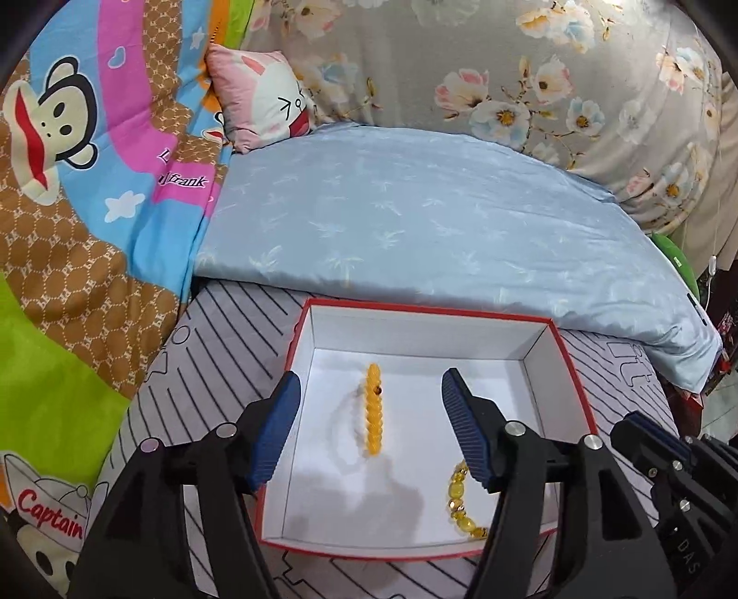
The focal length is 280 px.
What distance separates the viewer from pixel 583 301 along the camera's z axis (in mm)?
302

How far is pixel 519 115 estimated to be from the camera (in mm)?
732

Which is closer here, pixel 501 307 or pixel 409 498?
pixel 409 498

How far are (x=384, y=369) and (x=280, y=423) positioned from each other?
17.3 cm

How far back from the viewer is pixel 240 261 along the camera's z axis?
0.980ft

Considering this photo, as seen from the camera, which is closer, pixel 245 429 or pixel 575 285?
pixel 245 429

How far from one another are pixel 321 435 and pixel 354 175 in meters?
0.47

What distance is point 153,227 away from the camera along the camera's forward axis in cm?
29.1

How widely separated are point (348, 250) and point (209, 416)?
23.1 centimetres

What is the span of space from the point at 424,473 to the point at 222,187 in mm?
531

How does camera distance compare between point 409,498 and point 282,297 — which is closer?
point 409,498

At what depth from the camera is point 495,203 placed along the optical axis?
497 millimetres

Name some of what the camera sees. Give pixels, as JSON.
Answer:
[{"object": "opaque yellow bead bracelet", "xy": [372, 410]}]

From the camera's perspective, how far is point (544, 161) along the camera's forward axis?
839mm

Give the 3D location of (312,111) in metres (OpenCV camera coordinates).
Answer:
(-0.200, -0.655, 0.818)

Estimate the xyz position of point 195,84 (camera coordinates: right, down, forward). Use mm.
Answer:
(-419, -517, 435)

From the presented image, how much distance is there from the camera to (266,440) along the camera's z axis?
0.243 feet

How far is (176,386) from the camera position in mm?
211
